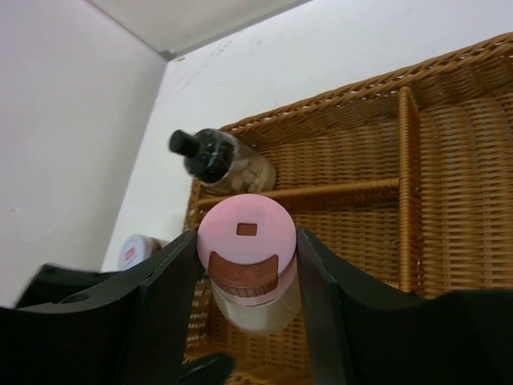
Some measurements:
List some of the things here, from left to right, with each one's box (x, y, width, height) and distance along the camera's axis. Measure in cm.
black cap bottle: [169, 128, 107, 66], 33.2 cm
brown wicker basket: [186, 34, 327, 351], 24.8 cm

